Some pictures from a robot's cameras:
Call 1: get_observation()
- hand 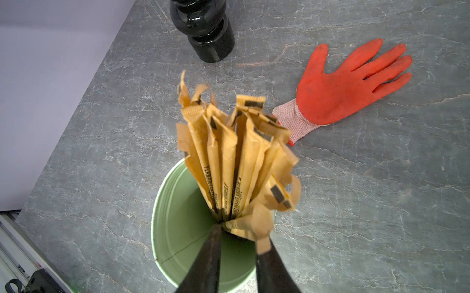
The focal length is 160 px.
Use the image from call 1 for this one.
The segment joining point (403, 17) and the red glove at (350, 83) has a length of 15.5 cm.
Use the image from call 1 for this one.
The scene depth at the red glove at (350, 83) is 27.0 cm.
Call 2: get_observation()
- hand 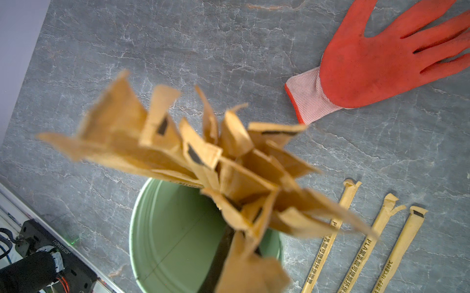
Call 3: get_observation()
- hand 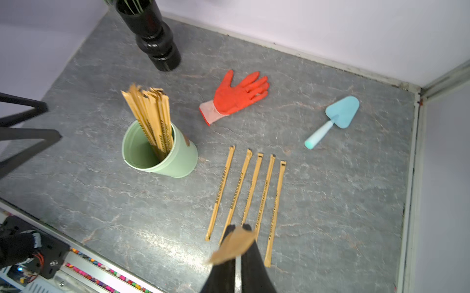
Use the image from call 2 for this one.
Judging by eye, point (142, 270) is 11.5 cm from the camera.
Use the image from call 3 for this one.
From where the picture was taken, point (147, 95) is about 28.5 cm away.
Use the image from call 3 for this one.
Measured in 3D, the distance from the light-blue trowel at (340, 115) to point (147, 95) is 49.1 cm.
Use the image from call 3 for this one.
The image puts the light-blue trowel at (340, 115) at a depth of 47.4 cm.
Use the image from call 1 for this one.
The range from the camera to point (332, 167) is 25.8 cm.
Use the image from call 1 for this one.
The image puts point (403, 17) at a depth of 28.6 cm.
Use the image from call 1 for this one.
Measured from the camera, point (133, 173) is 34.8 cm away.
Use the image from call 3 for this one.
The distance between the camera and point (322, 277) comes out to 37.9 cm.
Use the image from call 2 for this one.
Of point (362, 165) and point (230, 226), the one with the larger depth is point (362, 165).
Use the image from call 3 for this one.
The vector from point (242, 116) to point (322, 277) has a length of 42.0 cm.
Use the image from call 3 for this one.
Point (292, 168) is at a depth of 44.8 cm.
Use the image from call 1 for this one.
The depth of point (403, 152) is 24.0 cm.
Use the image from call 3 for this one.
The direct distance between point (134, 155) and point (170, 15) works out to 53.8 cm.
